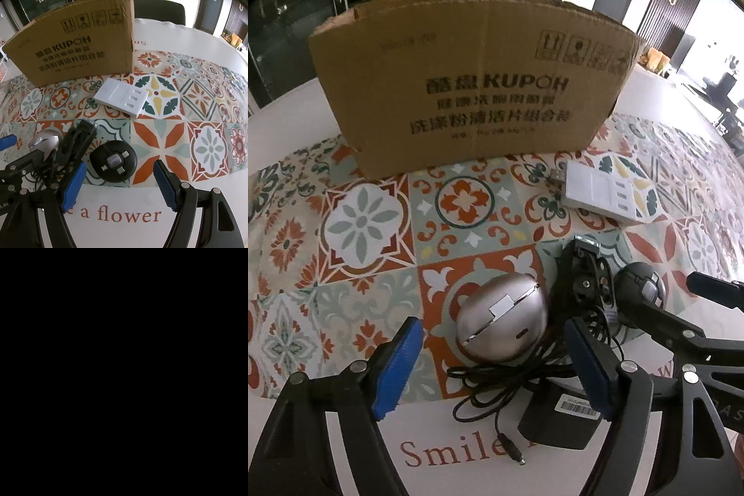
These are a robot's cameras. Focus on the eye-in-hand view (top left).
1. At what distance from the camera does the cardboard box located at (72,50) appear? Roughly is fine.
I'd say 15 cm.
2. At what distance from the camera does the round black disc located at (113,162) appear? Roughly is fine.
I'd say 13 cm.
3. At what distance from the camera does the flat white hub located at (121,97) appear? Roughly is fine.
I'd say 18 cm.
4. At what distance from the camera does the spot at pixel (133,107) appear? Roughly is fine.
I'd say 17 cm.
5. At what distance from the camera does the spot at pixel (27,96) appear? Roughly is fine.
I'd say 22 cm.
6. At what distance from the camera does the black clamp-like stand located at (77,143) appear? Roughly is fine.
I'd say 14 cm.
